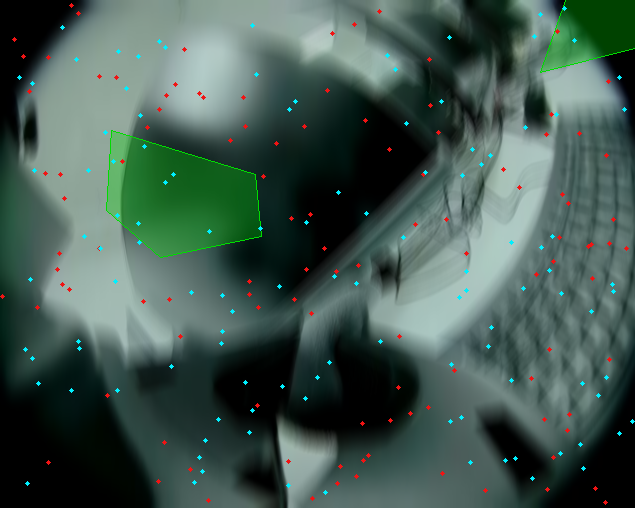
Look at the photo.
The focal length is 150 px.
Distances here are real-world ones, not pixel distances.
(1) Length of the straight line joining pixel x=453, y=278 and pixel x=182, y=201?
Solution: 12.1 inches
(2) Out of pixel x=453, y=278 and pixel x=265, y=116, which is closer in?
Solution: Pixel x=265, y=116
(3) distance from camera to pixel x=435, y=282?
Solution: 6.5 inches
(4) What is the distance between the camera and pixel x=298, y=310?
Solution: 5.5 inches
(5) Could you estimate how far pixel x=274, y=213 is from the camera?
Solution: 4.4 inches
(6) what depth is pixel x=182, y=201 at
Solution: 4.3 inches
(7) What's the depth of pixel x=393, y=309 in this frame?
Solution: 7.7 inches
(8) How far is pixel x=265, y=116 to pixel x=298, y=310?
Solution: 6.3 inches
